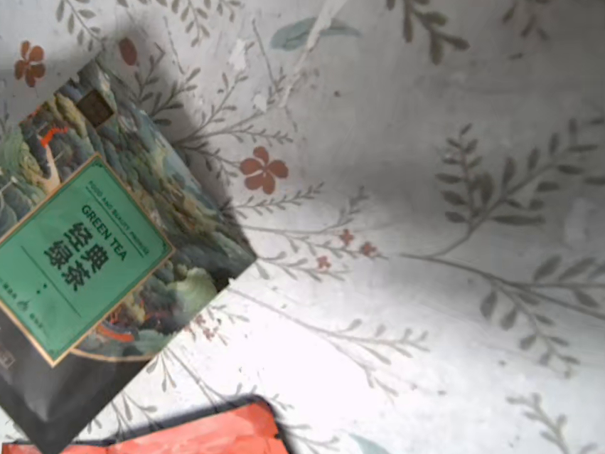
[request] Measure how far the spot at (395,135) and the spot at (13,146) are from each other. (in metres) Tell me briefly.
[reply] Best guess: 0.109 m.
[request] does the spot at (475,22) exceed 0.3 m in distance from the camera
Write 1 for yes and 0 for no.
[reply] 0
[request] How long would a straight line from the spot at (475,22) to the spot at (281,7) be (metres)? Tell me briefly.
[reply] Somewhere around 0.049 m.
